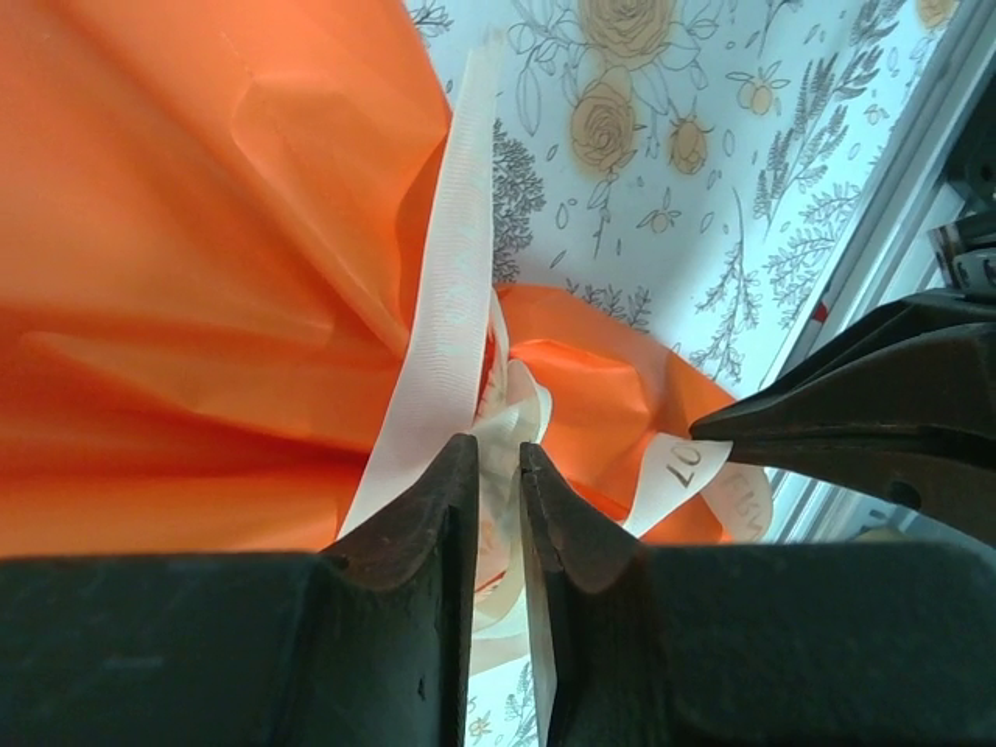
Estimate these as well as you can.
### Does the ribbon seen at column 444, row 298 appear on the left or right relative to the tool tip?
From what I can see, left.

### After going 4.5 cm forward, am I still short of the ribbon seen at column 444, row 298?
No.

